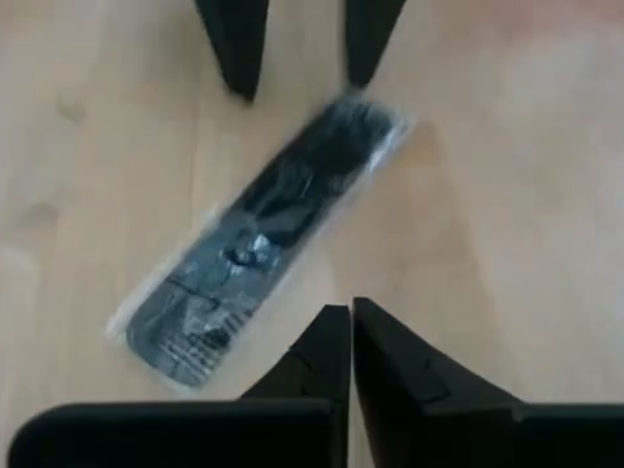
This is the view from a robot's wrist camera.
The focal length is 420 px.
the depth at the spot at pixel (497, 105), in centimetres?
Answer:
I'd say 16.9 cm.
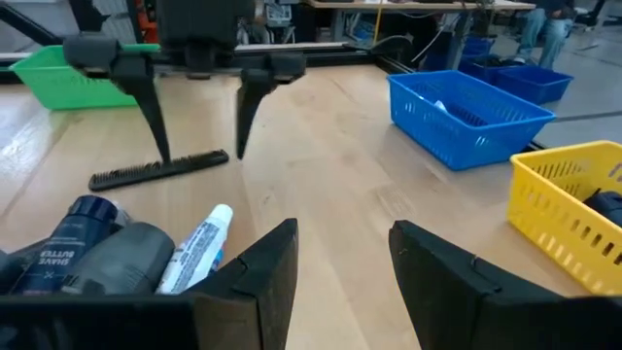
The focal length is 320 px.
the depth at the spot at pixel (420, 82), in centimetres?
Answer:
I'd say 40.6 cm.
